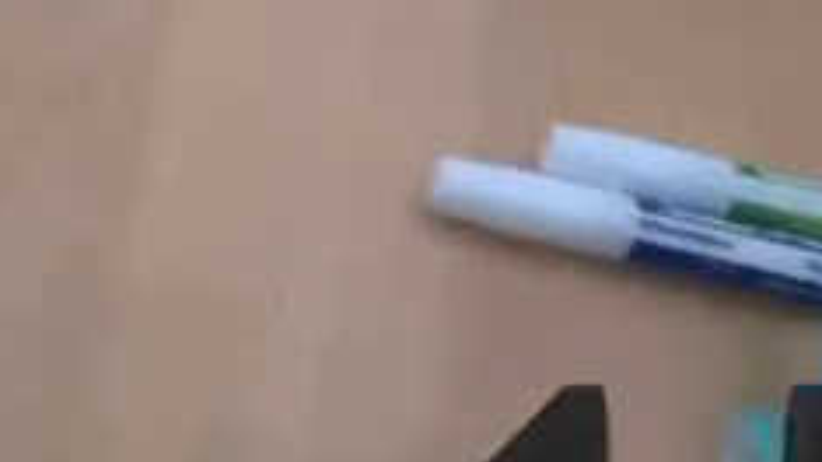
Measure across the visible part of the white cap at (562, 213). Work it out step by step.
Real size: about 3.1 cm
Edges: (432, 182), (636, 231)
Size in the image = sqrt((636 - 432)^2 + (231 - 182)^2) = 210 px
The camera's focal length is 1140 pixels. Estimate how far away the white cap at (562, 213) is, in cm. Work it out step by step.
Depth = focal length * real size / size in the image = 1140 * 3.1 / 210 = 16.8 cm
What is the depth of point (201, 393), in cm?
15.0
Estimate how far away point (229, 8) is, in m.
0.17
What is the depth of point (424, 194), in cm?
16.8
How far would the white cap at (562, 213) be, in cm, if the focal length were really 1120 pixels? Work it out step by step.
Depth = focal length * real size / size in the image = 1120 * 3.1 / 210 = 16.5 cm
